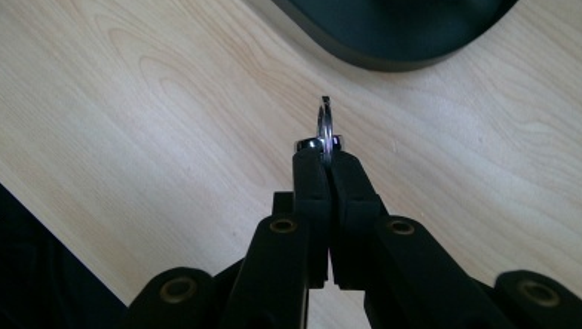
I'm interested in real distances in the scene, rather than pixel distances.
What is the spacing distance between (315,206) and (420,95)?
0.549ft

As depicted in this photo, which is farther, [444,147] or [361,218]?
[444,147]

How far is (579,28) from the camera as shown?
0.205 meters

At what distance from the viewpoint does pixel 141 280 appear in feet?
0.760

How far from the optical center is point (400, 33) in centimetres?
20.7

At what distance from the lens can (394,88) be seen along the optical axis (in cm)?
21.4

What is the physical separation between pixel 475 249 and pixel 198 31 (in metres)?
0.240

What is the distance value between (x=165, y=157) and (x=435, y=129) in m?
0.186

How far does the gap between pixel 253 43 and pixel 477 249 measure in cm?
20.6

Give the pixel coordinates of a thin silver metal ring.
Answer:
(324, 128)

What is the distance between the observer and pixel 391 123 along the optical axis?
0.215 m

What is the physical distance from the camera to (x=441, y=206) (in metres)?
0.215

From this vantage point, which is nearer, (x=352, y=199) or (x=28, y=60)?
(x=352, y=199)

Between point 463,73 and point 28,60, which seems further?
point 28,60

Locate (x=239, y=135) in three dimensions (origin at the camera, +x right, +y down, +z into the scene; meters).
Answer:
(-0.035, -0.020, 0.223)

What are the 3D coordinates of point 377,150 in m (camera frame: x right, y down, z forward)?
(0.059, -0.009, 0.216)

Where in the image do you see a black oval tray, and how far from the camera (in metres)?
(398, 37), 0.207 metres

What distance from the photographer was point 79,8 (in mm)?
228

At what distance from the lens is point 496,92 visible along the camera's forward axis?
210 millimetres

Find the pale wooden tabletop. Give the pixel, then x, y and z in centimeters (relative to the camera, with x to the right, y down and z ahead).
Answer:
(152, 98), at (-9.7, -4.6, 22.6)
